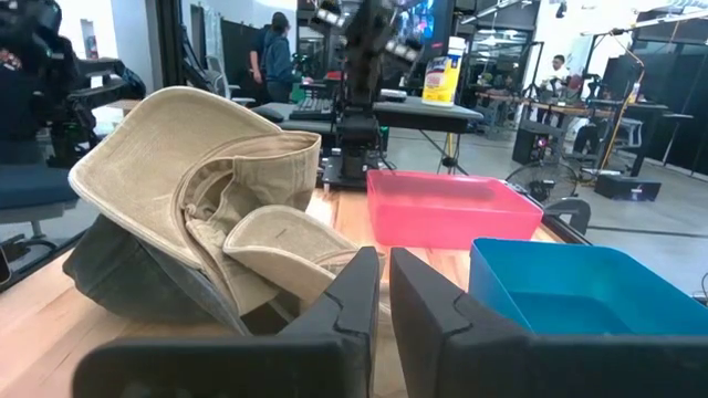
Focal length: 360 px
Question: For the fingertips, which is closer: the tan hat @ x=210, y=199 or the dark hat @ x=122, y=275?
Answer: The tan hat is nearer.

